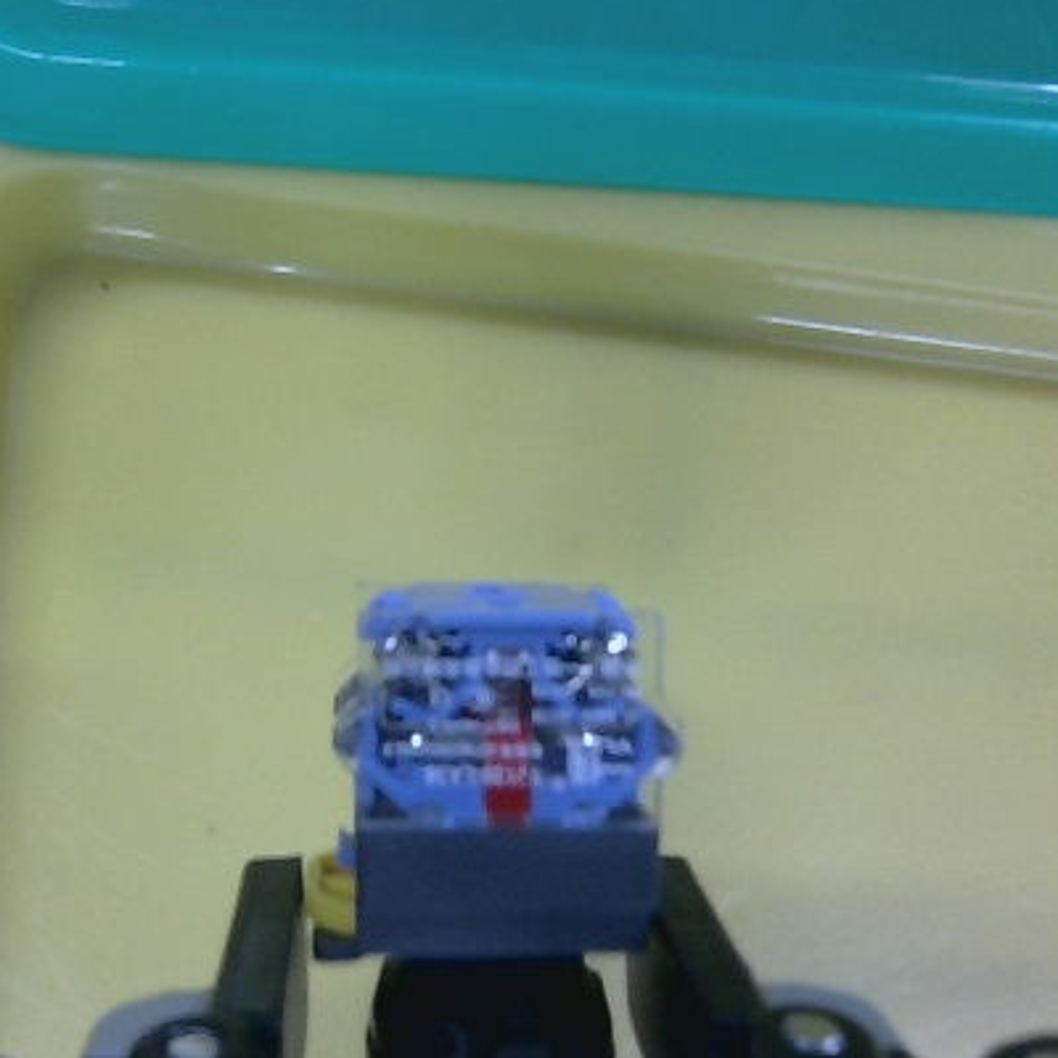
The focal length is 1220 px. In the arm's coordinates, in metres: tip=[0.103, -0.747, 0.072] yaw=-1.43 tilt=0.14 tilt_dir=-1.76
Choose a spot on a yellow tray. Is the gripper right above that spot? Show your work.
Yellow tray: pixel (138, 408)
Spot straight below the gripper: (468, 940)
Gap right in the picture ≈ -0.043 m
Gap up in the picture ≈ 0.067 m
Picture right, in the arm's axes = (cos(yaw), sin(yaw)) = (cos(-1.43), sin(-1.43)) = (0.140, -0.990)
Picture up, in the arm's axes = (-sin(yaw), cos(yaw)) = (0.990, 0.140)
Move = gap right × picture right + gap up × picture up = -0.043 × (0.140, -0.990) + 0.067 × (0.990, 0.140) = (0.060, 0.052) m
New position = tip + move = (0.103, -0.747) + (0.060, 0.052) = (0.163, -0.695) m
Length of the move = √(0.060² + 0.052²) = 0.079 m
Lined up (within 0.02 m)? 0.079 ≥ 0.02, so no
